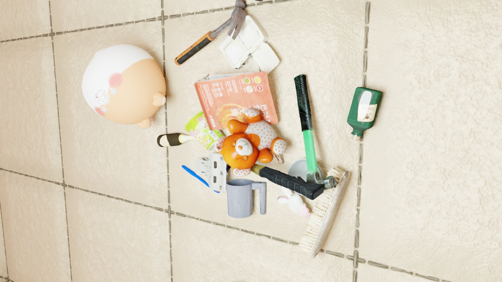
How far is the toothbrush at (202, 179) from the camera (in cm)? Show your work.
Edges: (181, 165), (219, 192)
Real size across the line of sight ≈ 16.1 cm
Size in the image = √((219 - 181)² + (192 - 165)²) = 47 px
Focal length ≈ 360 px
Depth = focal length · real size / size in the image = 360 · 16.1 / 47 = 123.3 cm
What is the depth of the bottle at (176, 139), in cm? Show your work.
Edges: (157, 142), (195, 138)
Real size across the line of sight ≈ 13.3 cm
Size in the image = √((195 - 157)² + (142 - 138)²) = 38 px
Depth = focal length · real size / size in the image = 360 · 13.3 / 38 = 126.0 cm
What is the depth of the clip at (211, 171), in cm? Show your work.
Edges: (212, 152), (212, 190)
Real size across the line of sight ≈ 12.6 cm
Size in the image = 190 - 152 = 38 px
Depth = focal length · real size / size in the image = 360 · 12.6 / 38 = 119.4 cm
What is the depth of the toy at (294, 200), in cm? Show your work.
Edges: (278, 196), (310, 213)
Real size across the line of sight ≈ 10.4 cm
Size in the image = √((310 - 278)² + (213 - 196)²) = 36 px
Depth = focal length · real size / size in the image = 360 · 10.4 / 36 = 104.0 cm
